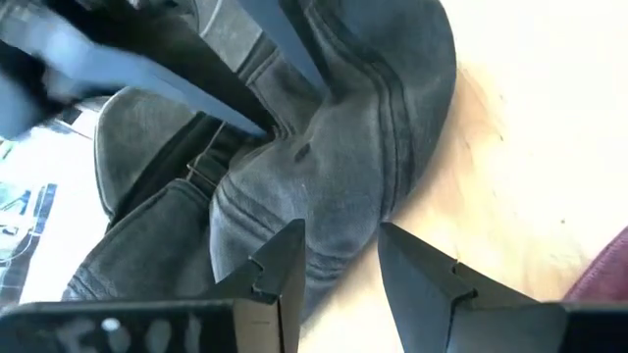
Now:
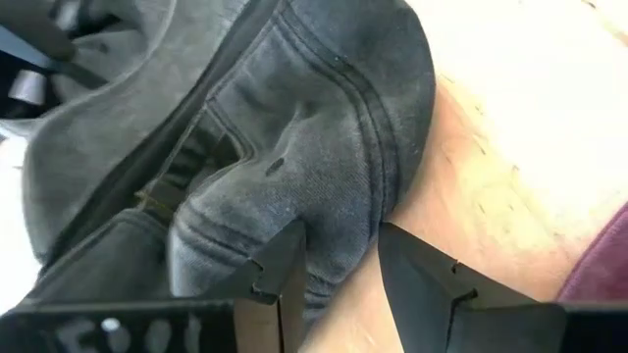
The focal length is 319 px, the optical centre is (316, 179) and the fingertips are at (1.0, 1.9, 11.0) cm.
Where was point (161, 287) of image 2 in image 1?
[202, 248]
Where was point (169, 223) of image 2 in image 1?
[212, 192]
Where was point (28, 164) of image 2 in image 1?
[99, 136]
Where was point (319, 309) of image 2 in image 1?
[331, 279]
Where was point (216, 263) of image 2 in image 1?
[244, 232]
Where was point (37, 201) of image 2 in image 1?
[106, 168]
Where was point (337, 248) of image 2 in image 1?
[348, 228]
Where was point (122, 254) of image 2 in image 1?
[172, 216]
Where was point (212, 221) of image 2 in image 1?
[245, 195]
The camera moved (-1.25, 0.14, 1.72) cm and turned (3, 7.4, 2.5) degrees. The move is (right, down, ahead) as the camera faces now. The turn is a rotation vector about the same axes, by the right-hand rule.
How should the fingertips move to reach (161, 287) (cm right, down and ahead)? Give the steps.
Same point in image 1: (202, 248)
Lens distortion: small, but the parallax is too slight for a reliable depth
Depth by eye ~ 13.4 cm
Right of the camera = (x - centre x) * depth / focal length = (161 - 316) * 13.4 / 319 = -6.5 cm
Down from the camera = (y - centre y) * depth / focal length = (287 - 179) * 13.4 / 319 = 4.5 cm
Offset = (right, down, depth) - fingertips = (-6.5, 4.5, 13.4) - (1.0, 1.9, 11.0) = (-7.5, 2.6, 2.4) cm
Would the fingertips close on that exact spot? no
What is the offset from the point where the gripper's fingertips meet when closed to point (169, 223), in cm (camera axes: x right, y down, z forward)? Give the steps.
Same point in image 1: (212, 192)
Lens distortion: small, but the parallax is too slight for a reliable depth
Depth by eye ~ 14.6 cm
Right of the camera = (x - centre x) * depth / focal length = (169 - 316) * 14.6 / 319 = -6.7 cm
Down from the camera = (y - centre y) * depth / focal length = (223 - 179) * 14.6 / 319 = 2.0 cm
Offset = (right, down, depth) - fingertips = (-6.7, 2.0, 14.6) - (1.0, 1.9, 11.0) = (-7.7, 0.1, 3.6) cm
Would the fingertips close on that exact spot? no
